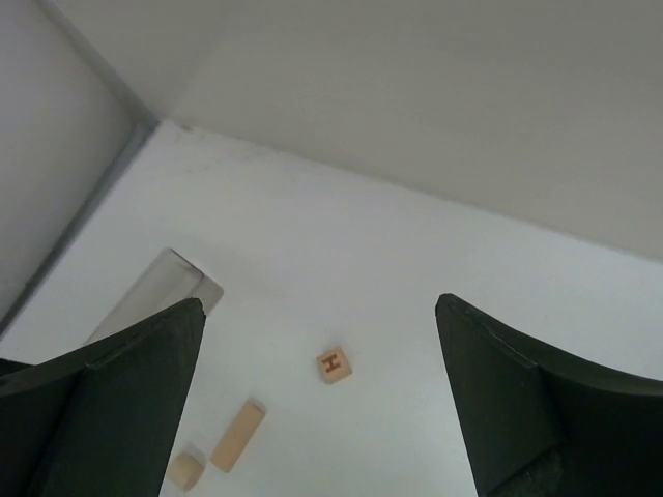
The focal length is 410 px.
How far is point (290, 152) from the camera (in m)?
0.63
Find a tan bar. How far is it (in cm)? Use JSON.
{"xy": [238, 435], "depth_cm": 46.5}
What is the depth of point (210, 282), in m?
0.57
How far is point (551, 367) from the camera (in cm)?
8.0
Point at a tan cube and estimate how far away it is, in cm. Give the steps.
Position in the image: (333, 362)
Opposite edges: (327, 352), (340, 379)
Apparent span = √((340 − 327)² + (379 − 352)²) = 30 px
Real span ≈ 3.6 cm
Distance = focal length × real span / apparent span = 410 × 3.6 / 30 = 49.2 cm
